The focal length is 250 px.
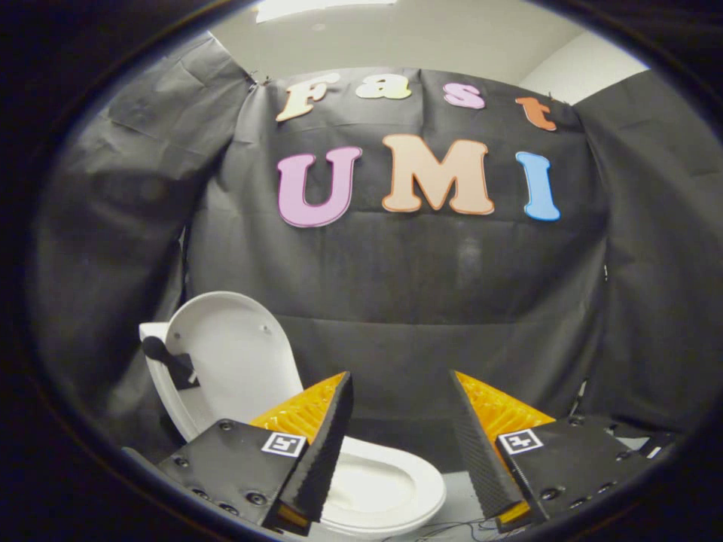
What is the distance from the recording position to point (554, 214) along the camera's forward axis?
611mm

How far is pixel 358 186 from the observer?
712 mm

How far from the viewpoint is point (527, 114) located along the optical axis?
2.039 feet

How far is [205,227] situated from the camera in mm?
765

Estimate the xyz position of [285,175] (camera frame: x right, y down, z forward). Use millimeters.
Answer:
(-275, -375, 765)

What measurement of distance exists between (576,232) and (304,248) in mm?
916

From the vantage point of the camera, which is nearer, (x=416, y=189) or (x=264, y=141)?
(x=416, y=189)

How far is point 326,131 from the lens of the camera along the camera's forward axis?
74.4 cm

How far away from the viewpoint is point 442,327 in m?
0.674

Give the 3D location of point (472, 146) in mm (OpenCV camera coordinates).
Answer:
(341, -479, 653)

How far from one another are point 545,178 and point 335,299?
84.4 cm

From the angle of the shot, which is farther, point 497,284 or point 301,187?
point 301,187

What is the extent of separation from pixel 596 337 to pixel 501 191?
706mm

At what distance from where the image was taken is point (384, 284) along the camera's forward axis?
698mm

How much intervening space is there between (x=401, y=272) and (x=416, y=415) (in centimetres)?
52.3

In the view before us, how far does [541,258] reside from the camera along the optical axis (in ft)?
2.039
